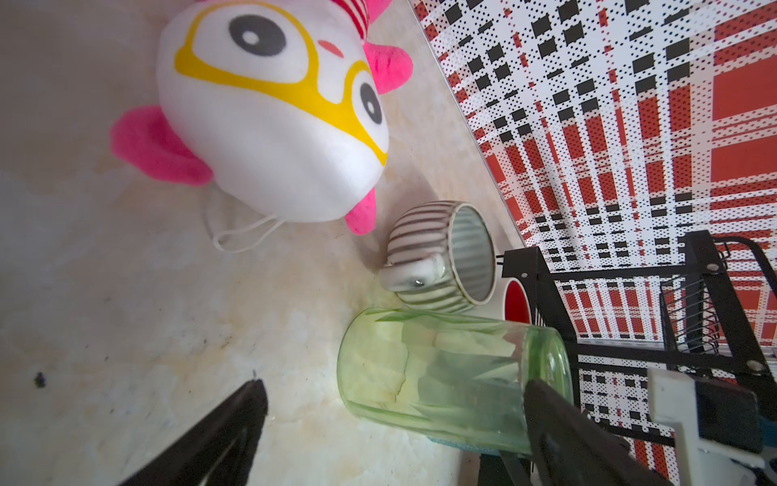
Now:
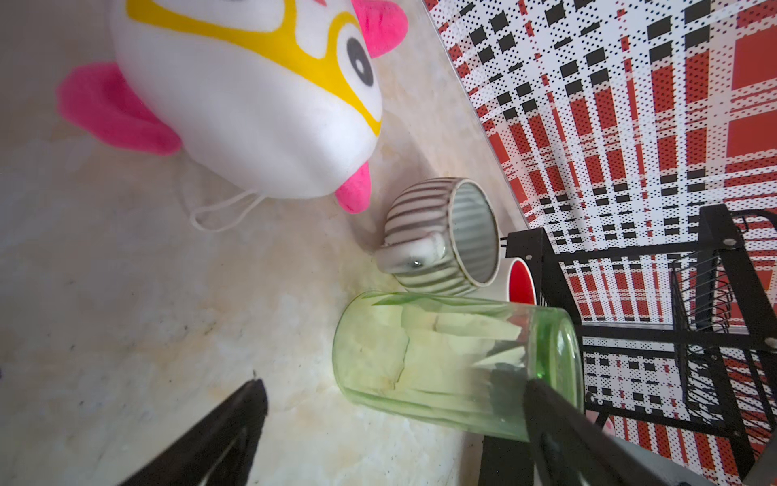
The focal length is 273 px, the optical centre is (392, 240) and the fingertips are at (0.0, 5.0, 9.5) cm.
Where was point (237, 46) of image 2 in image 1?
[268, 96]
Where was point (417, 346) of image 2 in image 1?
[417, 361]
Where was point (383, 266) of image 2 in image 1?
[386, 284]
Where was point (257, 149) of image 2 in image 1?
[281, 182]
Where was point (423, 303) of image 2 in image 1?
[424, 320]
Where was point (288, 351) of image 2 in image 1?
[296, 364]
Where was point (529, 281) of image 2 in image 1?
[524, 300]
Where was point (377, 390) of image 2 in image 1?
[379, 402]
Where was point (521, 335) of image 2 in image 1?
[515, 352]
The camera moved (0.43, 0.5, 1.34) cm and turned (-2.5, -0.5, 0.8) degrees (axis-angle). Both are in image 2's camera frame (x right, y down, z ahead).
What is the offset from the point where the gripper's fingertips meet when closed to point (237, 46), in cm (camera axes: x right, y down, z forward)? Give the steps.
Same point in image 1: (268, 96)
Lens distortion: small
Without the rotation = (268, 96) rotated by (2.5, 0.5, -0.8) degrees = (266, 83)
Shift in y = 83 - 46 = 37 px
Pixels from centre = 83 - 240 = -157 px
Depth = (focal length * move down - pixels from centre * move ahead) / shift = (273 * 0.5 - (-157) * 1.34) / 37 = (136.5 - (-210.38)) / 37 = 346.88 / 37 = 9.4 cm
Right of the camera ~ -5.3 cm
Down from the camera ~ -6.2 cm
Offset = (right, down, depth) - fingertips = (-5.3, -6.2, 9.4) - (0.0, 5.0, 9.5) = (-5.3, -11.2, -0.1) cm
Between the fingers? no
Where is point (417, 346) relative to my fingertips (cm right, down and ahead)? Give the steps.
Same point in image 1: (417, 361)
Lens distortion: small
Without the rotation = (417, 361) rotated by (2.5, 0.5, -0.8) degrees = (421, 347)
Shift in x = 421 - 417 = 4 px, too small to triangulate
Estimated depth ~ 15.5 cm
Right of the camera ~ 1.4 cm
Down from the camera ~ 5.7 cm
Offset = (right, down, depth) - fingertips = (1.4, 5.7, 15.5) - (0.0, 5.0, 9.5) = (1.4, 0.7, 6.0) cm
Between the fingers? no
